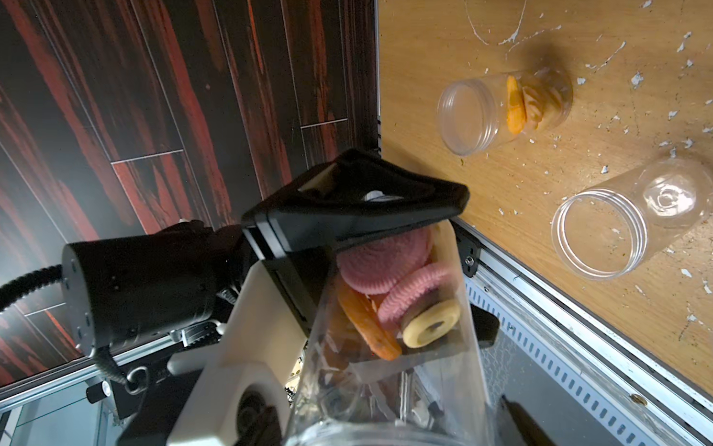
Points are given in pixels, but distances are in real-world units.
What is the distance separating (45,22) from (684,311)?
0.842m

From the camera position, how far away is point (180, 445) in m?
0.097

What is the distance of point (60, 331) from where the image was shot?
70.6cm

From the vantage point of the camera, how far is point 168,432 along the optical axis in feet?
0.330

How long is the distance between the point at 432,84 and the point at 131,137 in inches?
20.46

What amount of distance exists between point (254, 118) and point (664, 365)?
28.24 inches

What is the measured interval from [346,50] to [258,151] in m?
0.268

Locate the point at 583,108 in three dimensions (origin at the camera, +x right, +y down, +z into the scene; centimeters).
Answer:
(23.3, -10.9, 31.4)

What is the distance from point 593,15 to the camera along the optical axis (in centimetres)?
28.7

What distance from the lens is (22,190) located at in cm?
57.2

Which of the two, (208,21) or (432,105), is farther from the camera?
(208,21)

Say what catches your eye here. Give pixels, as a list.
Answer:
- cookies [386,273]

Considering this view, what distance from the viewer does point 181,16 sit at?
55.9 centimetres

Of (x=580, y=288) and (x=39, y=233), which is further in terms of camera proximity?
(x=39, y=233)

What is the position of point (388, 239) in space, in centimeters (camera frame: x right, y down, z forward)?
(1.4, 0.7, 13.5)

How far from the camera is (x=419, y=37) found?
0.514m

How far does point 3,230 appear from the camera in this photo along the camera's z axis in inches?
23.03

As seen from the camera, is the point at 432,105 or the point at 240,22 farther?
the point at 240,22
